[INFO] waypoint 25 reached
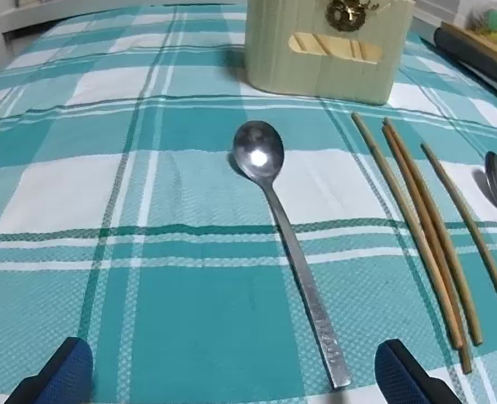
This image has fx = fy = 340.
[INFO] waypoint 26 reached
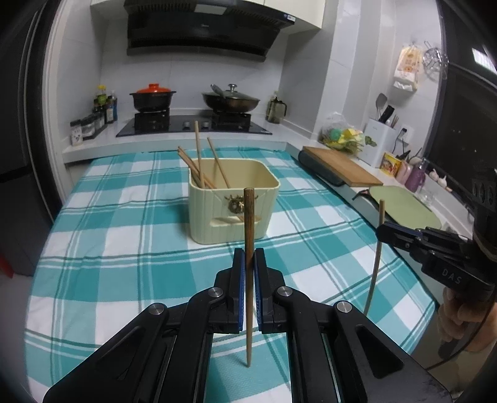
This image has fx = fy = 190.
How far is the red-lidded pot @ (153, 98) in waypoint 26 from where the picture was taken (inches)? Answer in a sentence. The red-lidded pot @ (153, 98) in waypoint 26 lies at roughly 28.6 inches from the camera.
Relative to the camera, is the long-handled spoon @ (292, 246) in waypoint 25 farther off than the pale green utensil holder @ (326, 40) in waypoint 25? no
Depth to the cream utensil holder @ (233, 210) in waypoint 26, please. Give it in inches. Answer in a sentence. The cream utensil holder @ (233, 210) in waypoint 26 appears at a camera distance of 12.9 inches.
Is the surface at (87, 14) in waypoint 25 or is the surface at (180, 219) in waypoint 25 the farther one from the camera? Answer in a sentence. From the camera's viewpoint, the farther of the surface at (87, 14) in waypoint 25 and the surface at (180, 219) in waypoint 25 is the surface at (87, 14) in waypoint 25.
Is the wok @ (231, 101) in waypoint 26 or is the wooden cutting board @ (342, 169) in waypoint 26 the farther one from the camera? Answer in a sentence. Of the pair the wok @ (231, 101) in waypoint 26 and the wooden cutting board @ (342, 169) in waypoint 26, the one farther out is the wok.
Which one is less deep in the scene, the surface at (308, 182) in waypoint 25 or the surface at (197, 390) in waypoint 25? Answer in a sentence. Comparing the surface at (308, 182) in waypoint 25 and the surface at (197, 390) in waypoint 25, the smaller distance from the camera belongs to the surface at (197, 390) in waypoint 25.
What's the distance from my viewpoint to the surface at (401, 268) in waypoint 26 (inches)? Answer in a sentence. From the lens, the surface at (401, 268) in waypoint 26 is about 13.9 inches away.
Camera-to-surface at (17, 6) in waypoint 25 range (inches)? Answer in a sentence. Measured from the camera, the surface at (17, 6) in waypoint 25 is 24.5 inches away.
